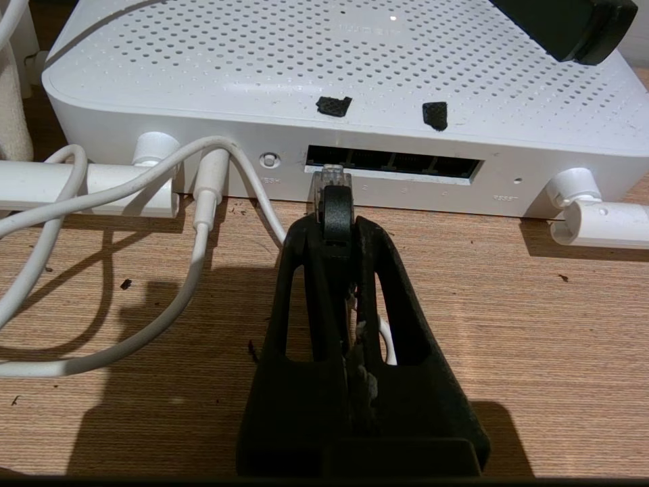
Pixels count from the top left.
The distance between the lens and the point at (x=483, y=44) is 160 mm.
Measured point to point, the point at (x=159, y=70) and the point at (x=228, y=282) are 67 mm apart.
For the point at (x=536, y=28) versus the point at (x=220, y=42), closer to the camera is the point at (x=220, y=42).
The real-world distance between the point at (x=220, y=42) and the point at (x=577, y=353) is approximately 146 mm.
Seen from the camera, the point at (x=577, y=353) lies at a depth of 136 mm.
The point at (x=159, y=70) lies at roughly 130 mm from the camera.
